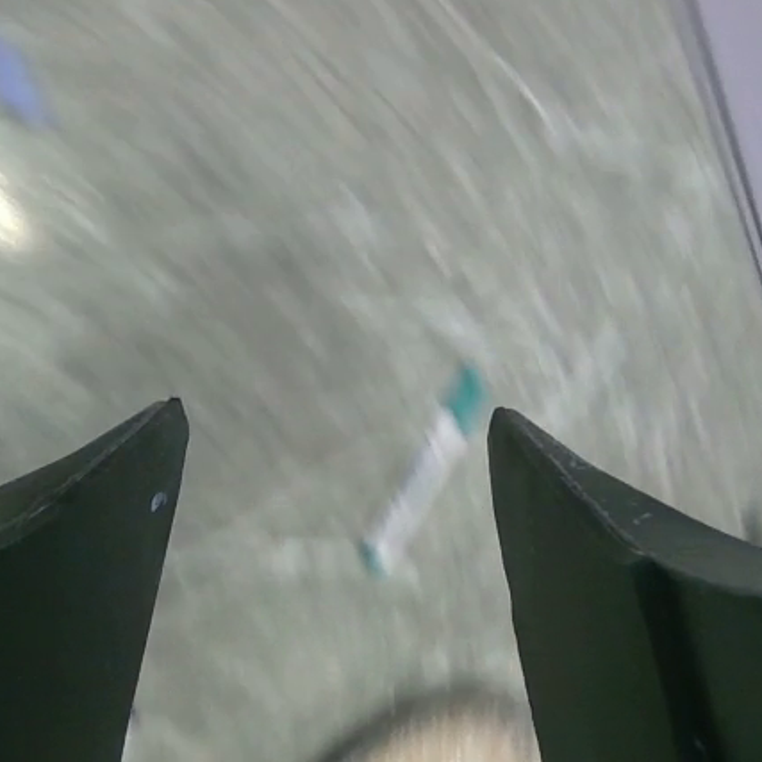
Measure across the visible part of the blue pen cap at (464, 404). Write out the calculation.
Physical size ≈ 3.3 cm
Edges: (455, 422), (479, 375)
Apparent size = √((479 − 455)² + (422 − 375)²) = 53 px
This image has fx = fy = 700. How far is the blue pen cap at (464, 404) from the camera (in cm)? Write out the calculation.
Depth = focal length × physical size / apparent size = 700 × 3.3 / 53 = 43.6 cm
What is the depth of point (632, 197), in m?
0.495
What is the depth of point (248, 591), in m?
0.350
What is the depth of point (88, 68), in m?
0.288
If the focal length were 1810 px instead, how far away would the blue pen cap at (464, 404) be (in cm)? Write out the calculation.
Depth = focal length × physical size / apparent size = 1810 × 3.3 / 53 = 112.7 cm
